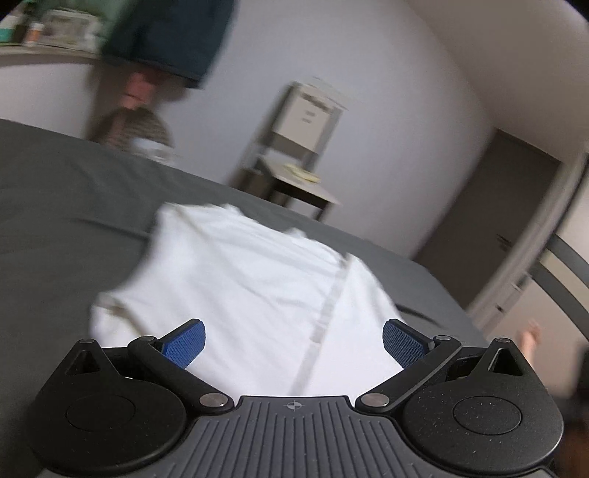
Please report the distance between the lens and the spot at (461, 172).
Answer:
240.1 centimeters
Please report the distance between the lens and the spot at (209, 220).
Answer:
36.6 centimeters
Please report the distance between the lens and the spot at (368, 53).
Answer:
139.8 centimeters
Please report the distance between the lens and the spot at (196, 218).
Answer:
34.7 centimeters
